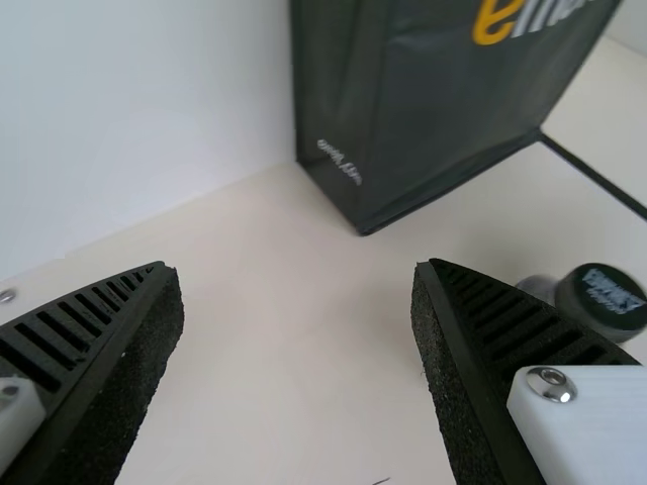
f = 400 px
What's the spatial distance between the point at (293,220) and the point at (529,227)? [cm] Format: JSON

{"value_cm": 24.9}

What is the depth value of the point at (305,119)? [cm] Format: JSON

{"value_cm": 39.8}

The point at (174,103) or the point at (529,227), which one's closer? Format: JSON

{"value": "point at (174,103)"}

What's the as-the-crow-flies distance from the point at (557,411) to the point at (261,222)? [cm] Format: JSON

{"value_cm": 36.4}

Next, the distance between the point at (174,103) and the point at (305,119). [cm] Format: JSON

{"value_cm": 12.6}

